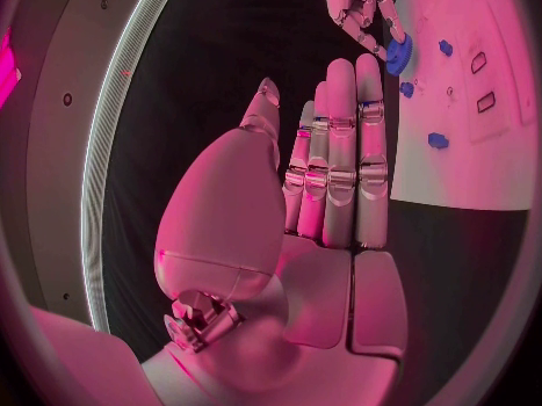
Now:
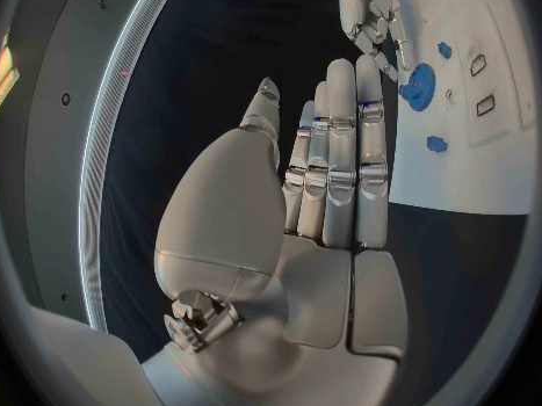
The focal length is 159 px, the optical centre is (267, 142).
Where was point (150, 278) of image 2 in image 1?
[151, 278]
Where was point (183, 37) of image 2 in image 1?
[184, 37]
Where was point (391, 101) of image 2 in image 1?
[392, 100]
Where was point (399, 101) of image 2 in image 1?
[401, 99]
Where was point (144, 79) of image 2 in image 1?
[145, 79]
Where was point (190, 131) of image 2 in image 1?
[191, 131]
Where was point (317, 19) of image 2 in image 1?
[317, 17]
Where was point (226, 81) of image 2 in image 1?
[227, 81]
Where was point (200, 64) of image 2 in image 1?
[200, 64]
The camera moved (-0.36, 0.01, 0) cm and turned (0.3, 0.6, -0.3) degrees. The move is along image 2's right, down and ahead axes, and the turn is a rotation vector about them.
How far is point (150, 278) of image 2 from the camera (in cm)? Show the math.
In image 1: (151, 278)
Lens distortion: too large to triangulate
Depth: about 64.7 cm
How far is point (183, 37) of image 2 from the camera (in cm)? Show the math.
In image 1: (184, 37)
Lens distortion: too large to triangulate
Depth: about 85.6 cm
